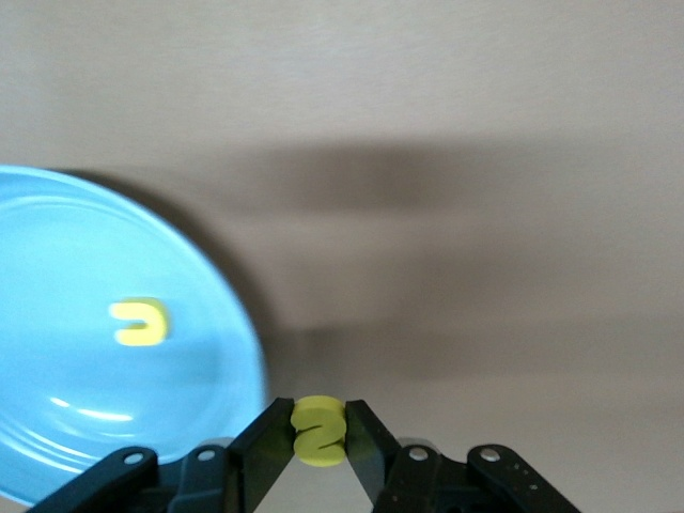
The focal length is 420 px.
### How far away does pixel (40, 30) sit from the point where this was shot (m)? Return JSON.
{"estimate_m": 0.174}

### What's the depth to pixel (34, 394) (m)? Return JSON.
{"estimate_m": 0.231}

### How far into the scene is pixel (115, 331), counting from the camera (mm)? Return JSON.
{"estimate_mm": 215}

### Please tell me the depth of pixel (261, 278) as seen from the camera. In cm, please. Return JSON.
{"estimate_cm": 20.7}

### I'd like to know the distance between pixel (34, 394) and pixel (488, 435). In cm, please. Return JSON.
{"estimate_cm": 25.7}

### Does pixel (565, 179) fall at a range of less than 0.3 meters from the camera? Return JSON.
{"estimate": true}

